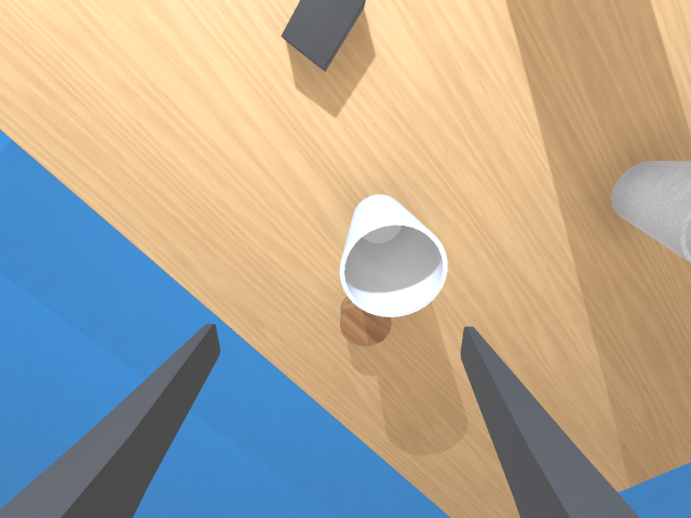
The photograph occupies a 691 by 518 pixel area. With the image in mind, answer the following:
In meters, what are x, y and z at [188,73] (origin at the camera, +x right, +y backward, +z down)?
(-0.115, -0.255, -0.136)

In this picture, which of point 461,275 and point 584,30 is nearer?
point 584,30

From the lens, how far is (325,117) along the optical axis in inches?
10.53

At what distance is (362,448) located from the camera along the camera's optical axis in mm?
1548

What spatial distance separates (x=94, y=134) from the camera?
27.2 cm

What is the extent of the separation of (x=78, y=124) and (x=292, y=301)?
0.730ft

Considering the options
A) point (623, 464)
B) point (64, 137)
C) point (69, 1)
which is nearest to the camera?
point (69, 1)

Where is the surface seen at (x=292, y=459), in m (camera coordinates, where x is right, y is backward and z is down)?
(-0.242, -1.576, 0.908)

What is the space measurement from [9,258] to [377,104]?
146.3 centimetres

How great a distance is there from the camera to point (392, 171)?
285 millimetres

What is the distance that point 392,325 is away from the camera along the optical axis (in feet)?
1.14

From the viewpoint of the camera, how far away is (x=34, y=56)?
250 millimetres

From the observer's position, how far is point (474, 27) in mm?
244

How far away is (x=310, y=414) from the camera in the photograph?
1.46 m

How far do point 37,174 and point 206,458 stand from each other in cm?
130.4

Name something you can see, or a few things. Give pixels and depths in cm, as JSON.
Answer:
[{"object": "block", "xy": [322, 28], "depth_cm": 22.6}, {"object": "cylinder", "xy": [362, 325], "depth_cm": 31.5}, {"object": "cup", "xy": [391, 259], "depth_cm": 27.9}]

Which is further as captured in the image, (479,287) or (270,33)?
(479,287)

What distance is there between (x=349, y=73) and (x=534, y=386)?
366 millimetres
